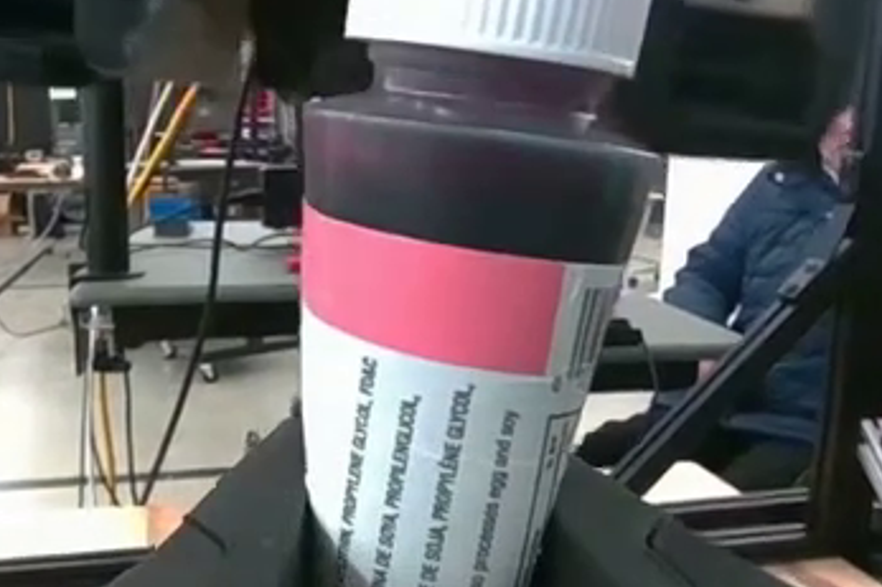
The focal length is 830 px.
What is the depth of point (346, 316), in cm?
7.4
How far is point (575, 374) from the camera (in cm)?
7.4
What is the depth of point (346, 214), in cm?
7.1
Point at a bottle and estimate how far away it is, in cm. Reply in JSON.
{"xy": [479, 194], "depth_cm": 6.6}
